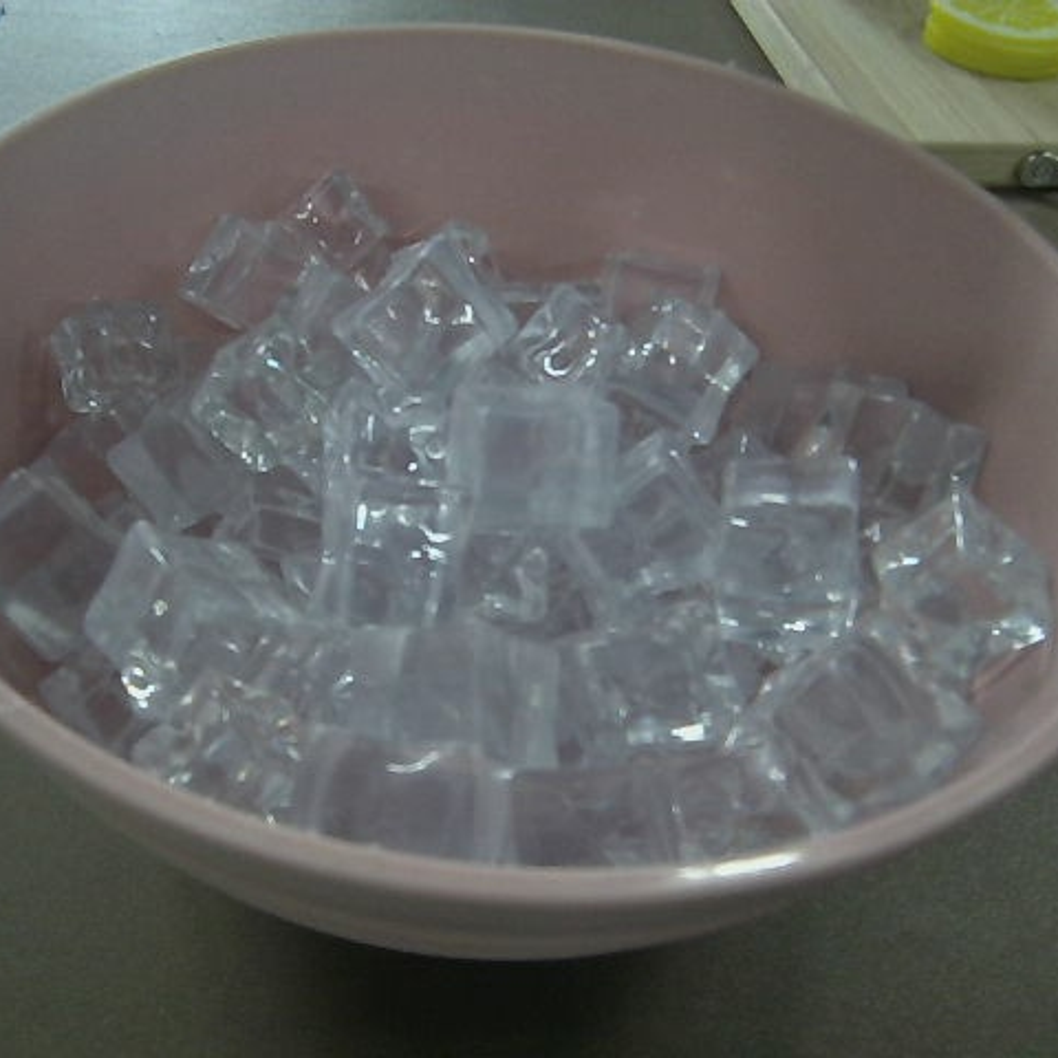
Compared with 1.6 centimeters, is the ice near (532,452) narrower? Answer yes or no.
no
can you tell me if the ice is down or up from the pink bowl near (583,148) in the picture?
down
